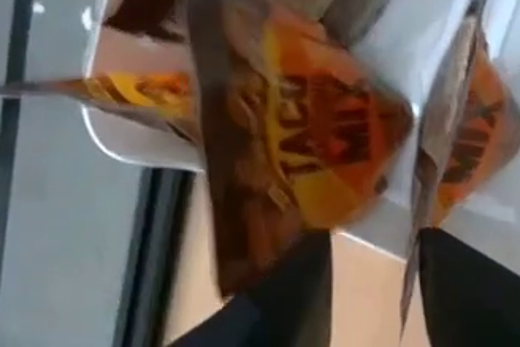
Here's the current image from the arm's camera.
(1) I'm aiming for the taco packet seen at (487, 140): left or right from here?
Solution: right
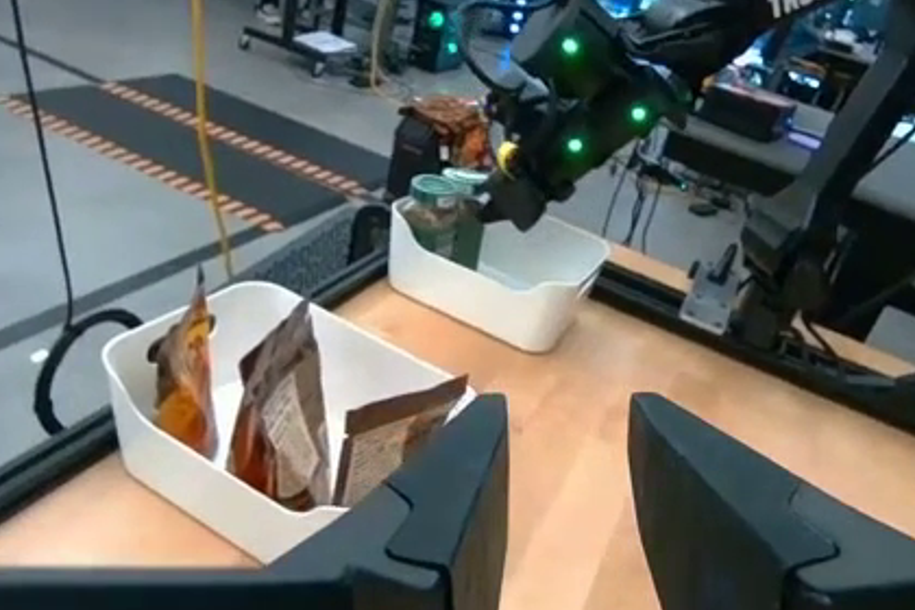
(2) I'm aiming for the packet seen at (277, 460): left or right from here?
Solution: left
